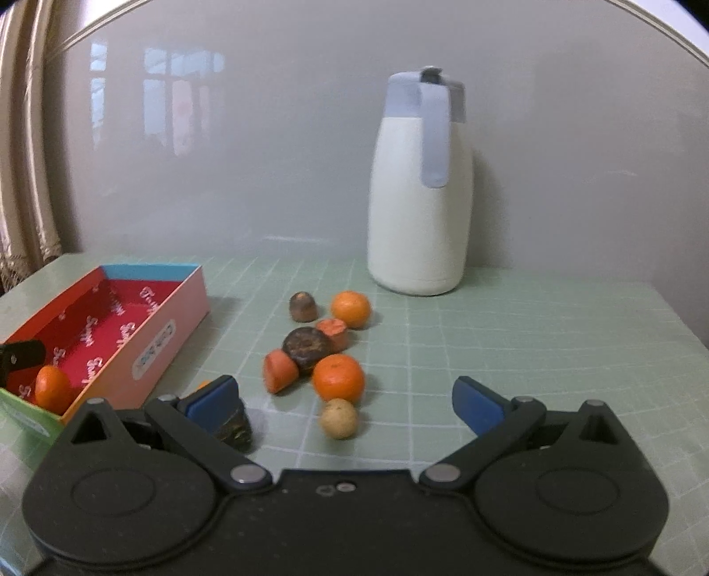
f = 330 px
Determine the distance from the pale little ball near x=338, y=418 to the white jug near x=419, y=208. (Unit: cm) 24 cm.
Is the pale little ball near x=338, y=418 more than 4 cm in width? No.
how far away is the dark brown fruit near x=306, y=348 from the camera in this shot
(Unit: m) 0.28 m.
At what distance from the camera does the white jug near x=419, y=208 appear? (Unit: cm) 35 cm.
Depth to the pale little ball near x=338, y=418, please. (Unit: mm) 210 mm.
